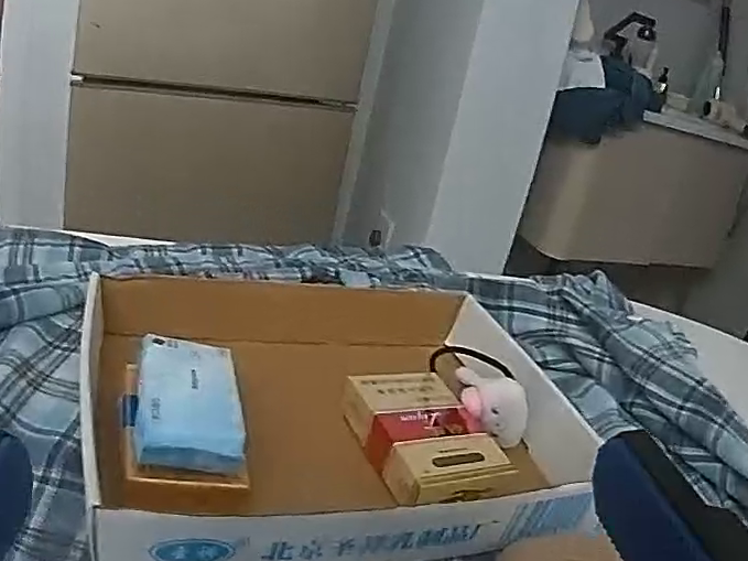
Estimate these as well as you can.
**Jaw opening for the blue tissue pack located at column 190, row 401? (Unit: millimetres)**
43

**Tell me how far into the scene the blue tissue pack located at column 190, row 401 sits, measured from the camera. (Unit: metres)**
0.267

